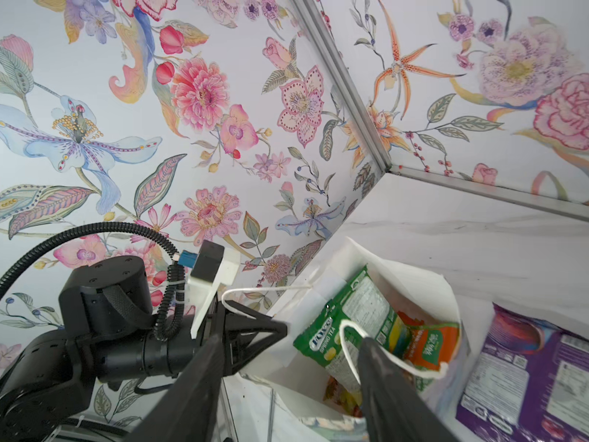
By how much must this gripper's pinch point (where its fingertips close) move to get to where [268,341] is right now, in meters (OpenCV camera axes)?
(-0.029, 0.091, 0.212)

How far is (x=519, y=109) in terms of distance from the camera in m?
0.407

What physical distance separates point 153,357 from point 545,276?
55.9 cm

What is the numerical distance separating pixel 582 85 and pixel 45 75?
81.1 centimetres

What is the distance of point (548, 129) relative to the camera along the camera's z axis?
1.311 feet

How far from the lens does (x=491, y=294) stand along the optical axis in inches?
16.79

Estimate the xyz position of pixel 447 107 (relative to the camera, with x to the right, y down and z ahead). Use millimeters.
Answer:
(308, -216, 497)

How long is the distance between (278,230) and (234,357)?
1.429ft

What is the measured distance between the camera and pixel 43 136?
421 mm

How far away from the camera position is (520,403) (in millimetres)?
324

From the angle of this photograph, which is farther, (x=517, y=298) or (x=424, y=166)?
(x=424, y=166)

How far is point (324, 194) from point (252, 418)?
541mm

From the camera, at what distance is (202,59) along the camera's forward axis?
1.609 feet

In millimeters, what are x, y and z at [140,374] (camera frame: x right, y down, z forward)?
(-165, 152, 267)

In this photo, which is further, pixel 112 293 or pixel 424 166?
pixel 424 166

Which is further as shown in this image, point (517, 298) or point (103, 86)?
point (103, 86)

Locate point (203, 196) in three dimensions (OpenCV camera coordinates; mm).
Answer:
(-219, -55, 582)

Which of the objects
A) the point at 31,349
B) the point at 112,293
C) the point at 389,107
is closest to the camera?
the point at 112,293

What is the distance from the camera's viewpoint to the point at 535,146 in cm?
43.1

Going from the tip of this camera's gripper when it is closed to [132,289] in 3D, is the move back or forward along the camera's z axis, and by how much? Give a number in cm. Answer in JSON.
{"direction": "forward", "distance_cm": 14.9}

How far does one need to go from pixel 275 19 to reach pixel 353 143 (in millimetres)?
359

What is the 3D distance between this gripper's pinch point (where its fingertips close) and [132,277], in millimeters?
215

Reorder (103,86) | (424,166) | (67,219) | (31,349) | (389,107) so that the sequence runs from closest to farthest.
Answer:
(31,349) < (103,86) < (67,219) < (389,107) < (424,166)

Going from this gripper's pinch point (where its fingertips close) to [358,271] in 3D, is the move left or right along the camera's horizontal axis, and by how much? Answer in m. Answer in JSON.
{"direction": "right", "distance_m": 0.089}

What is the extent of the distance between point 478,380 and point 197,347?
382 millimetres

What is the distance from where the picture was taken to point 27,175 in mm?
429

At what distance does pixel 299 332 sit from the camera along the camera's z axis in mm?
326
